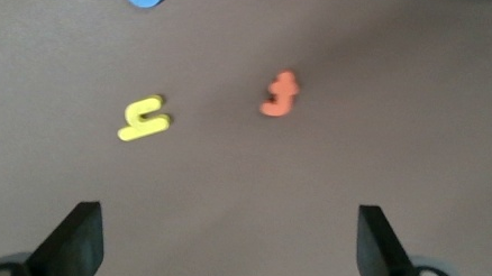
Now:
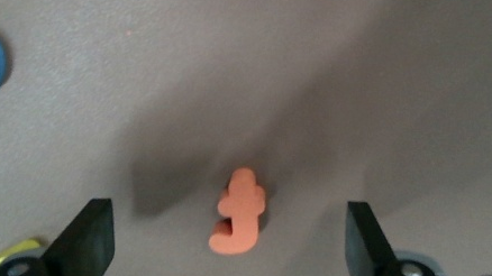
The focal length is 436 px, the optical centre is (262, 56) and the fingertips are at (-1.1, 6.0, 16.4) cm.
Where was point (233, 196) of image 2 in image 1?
[279, 83]
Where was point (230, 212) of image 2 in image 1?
[277, 92]
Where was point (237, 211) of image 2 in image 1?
[281, 92]
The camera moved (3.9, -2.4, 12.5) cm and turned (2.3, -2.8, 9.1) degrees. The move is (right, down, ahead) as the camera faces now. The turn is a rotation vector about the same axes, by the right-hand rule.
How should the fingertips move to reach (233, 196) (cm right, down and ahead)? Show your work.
In image 1: (279, 83)
Lens distortion: small
With the camera's turn undone = (279, 83) rotated by (-2.3, 2.8, -9.1) degrees = (306, 96)
Disparity in y = 96 - 196 = -100 px
Pixels from centre = 96 - 56 = 40 px
Depth = (focal length * move down - pixels from centre * move ahead) / disparity = (436 * (-2.4) - 40 * 12.5) / (-100) = (-1046.4 - 500) / (-100) = -1546.4 / (-100) = 15.5 cm
Right of the camera = (x - centre x) * depth / focal length = (233 - 262) * 15.5 / 436 = -1.0 cm
Down from the camera = (y - centre y) * depth / focal length = (196 - 56) * 15.5 / 436 = 5.0 cm
Offset = (right, down, depth) - fingertips = (-1.0, 5.0, 15.5) - (-1.1, 6.0, 16.4) = (0.1, -1.0, -0.9) cm
Would the fingertips close on that exact spot? maybe
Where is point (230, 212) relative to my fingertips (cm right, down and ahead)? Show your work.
In image 1: (277, 92)
Lens distortion: small
With the camera's turn undone = (277, 92) rotated by (-2.3, 2.8, -9.1) degrees = (305, 105)
Disparity in y = 105 - 212 = -107 px
Pixels from centre = 105 - 56 = 49 px
Depth = (focal length * move down - pixels from centre * move ahead) / disparity = (436 * (-2.4) - 49 * 12.5) / (-107) = (-1046.4 - 612.5) / (-107) = -1658.9 / (-107) = 15.5 cm
Right of the camera = (x - centre x) * depth / focal length = (230 - 262) * 15.5 / 436 = -1.1 cm
Down from the camera = (y - centre y) * depth / focal length = (212 - 56) * 15.5 / 436 = 5.5 cm
Offset = (right, down, depth) - fingertips = (-1.1, 5.5, 15.5) - (-1.1, 6.0, 16.4) = (0.0, -0.5, -0.9) cm
Would the fingertips close on that exact spot? yes
